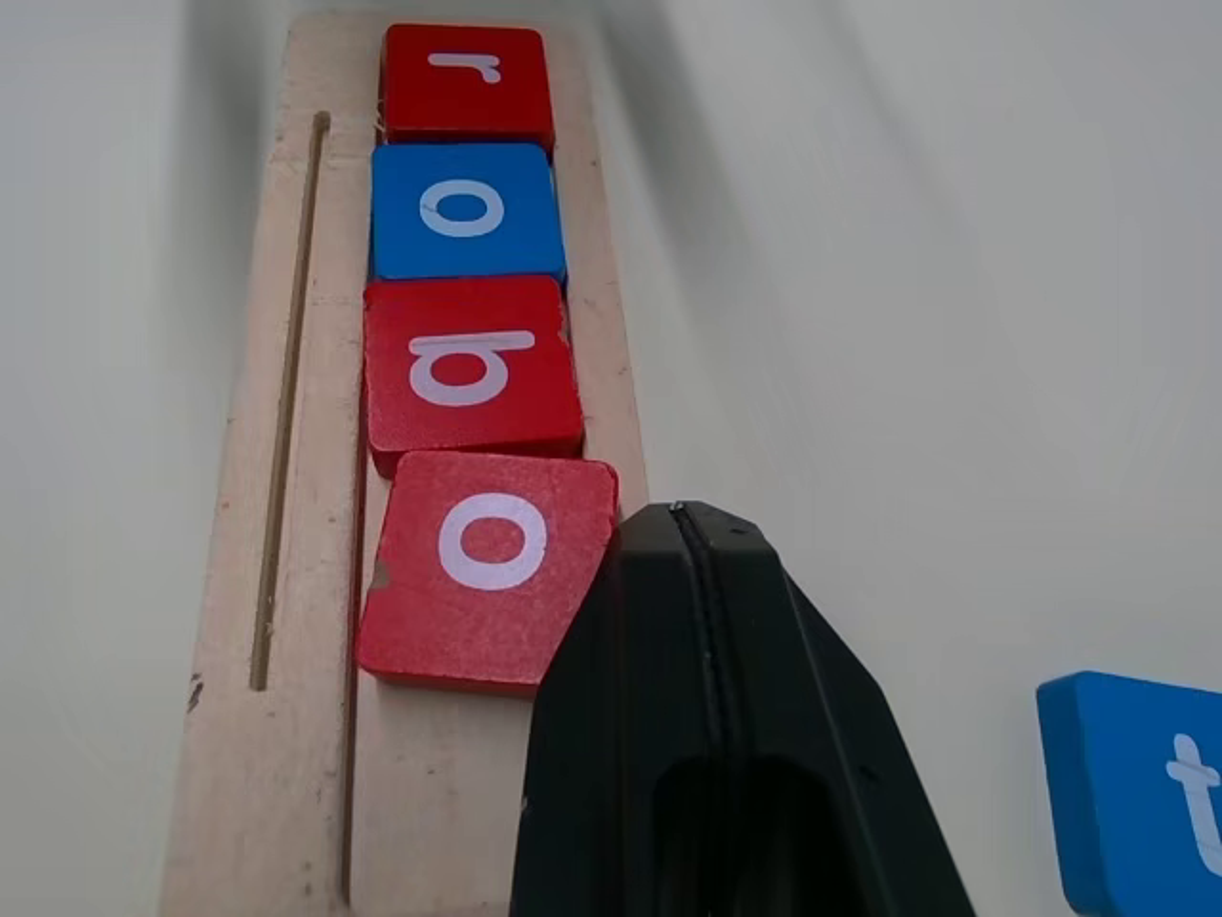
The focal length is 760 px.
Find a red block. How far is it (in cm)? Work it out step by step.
Location: (493, 539)
Endpoints: (469, 689), (504, 457)
Apparent span = sqrt((504 - 469)^2 + (689 - 457)^2) = 235 px
Real span: about 2.8 cm
Distance from the camera = focal length * real span / apparent span = 760 * 2.8 / 235 = 9.1 cm
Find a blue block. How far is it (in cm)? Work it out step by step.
Location: (461, 209)
Endpoints: (373, 213), (556, 213)
Apparent span = 556 - 373 = 183 px
Real span: about 2.7 cm
Distance from the camera = focal length * real span / apparent span = 760 * 2.7 / 183 = 11.2 cm
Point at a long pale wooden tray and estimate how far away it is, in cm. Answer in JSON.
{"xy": [340, 793], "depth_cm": 8.1}
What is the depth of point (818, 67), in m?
0.172
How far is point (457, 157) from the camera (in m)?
0.119
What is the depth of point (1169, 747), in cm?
9.9
